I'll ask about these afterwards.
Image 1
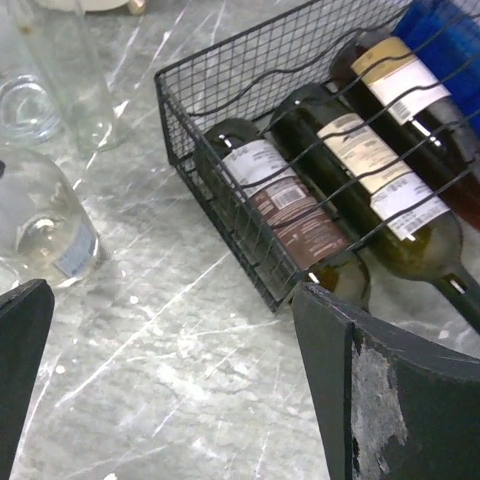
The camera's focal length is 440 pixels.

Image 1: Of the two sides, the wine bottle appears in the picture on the right.
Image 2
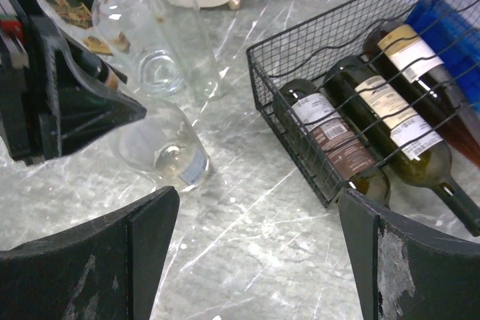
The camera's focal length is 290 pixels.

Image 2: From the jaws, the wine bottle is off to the right as seen in the photo.
